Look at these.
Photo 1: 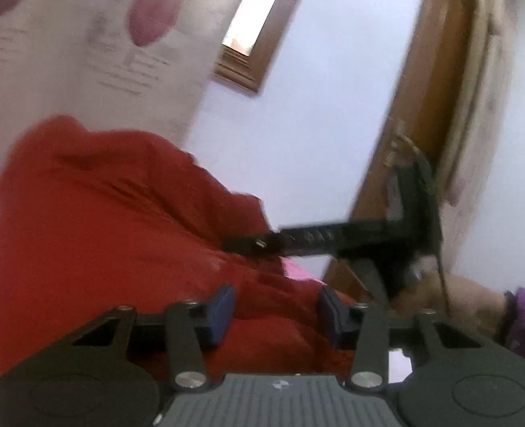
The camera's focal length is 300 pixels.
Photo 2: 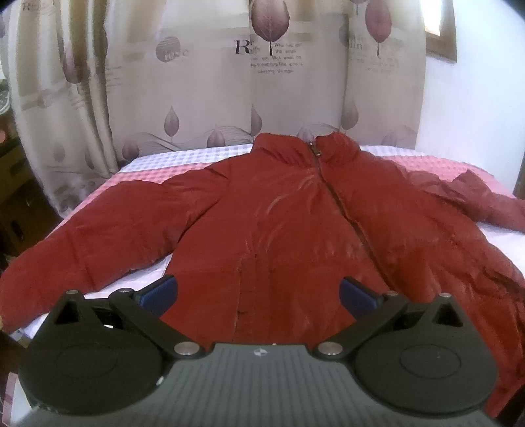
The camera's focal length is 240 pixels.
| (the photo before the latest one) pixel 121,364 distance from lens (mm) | 62 |
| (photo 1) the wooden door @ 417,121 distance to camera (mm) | 1025 |
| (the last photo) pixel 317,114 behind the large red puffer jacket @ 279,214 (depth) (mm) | 274 |
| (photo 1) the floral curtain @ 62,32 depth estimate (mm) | 342 |
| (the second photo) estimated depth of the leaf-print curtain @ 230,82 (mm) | 584 |
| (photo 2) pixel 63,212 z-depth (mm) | 771 |
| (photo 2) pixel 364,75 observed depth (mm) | 503 |
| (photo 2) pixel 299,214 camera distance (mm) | 328 |
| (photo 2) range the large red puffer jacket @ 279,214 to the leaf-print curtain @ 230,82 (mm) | 456 |
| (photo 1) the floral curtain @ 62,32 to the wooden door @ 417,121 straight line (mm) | 1155 |
